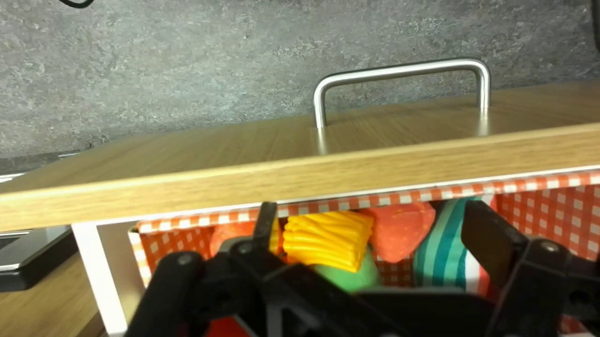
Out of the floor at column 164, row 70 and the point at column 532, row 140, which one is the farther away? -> The floor at column 164, row 70
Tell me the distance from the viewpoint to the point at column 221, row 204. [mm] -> 155 millimetres
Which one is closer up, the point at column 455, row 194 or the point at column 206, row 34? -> The point at column 455, row 194
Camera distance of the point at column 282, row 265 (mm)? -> 101 millimetres
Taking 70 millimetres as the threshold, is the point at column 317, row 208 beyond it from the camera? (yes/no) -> Yes
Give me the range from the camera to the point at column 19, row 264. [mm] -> 292 millimetres
